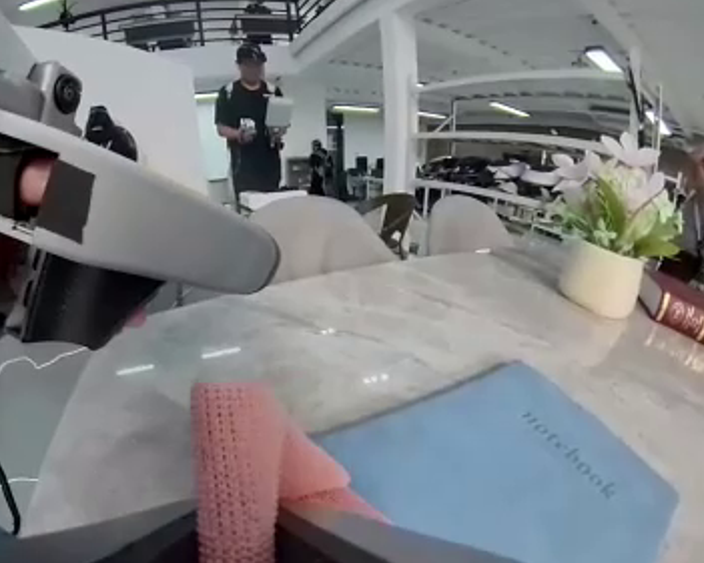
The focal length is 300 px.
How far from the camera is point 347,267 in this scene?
2.253ft

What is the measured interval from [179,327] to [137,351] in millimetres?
51

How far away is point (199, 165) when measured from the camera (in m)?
3.01

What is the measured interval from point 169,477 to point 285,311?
20.4 centimetres

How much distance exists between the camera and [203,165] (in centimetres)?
304.6

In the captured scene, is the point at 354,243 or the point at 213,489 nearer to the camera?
the point at 213,489

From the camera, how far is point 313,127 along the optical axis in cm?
487.0

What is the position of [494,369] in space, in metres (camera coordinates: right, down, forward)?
(0.116, 0.065, 0.240)

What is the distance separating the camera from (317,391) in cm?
19.5

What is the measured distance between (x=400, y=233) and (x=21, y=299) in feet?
7.22

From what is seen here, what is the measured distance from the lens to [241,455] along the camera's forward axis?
0.07 metres

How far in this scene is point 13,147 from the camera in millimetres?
48

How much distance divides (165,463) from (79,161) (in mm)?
149

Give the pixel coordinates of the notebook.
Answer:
[524,485]

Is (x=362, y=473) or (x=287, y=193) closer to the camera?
(x=362, y=473)

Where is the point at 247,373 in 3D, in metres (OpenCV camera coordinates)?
(-0.074, 0.066, 0.203)

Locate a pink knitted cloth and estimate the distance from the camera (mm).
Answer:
[235, 501], 59 mm

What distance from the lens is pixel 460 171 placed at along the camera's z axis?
2.70m

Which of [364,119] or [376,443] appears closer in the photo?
[376,443]
